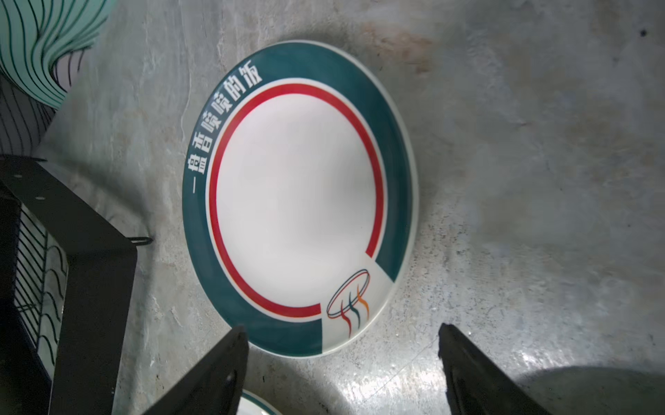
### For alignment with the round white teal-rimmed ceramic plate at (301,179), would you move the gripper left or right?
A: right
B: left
B

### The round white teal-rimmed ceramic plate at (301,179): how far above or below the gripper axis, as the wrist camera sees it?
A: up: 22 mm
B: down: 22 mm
A

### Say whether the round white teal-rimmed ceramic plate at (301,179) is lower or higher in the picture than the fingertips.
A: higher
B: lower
A

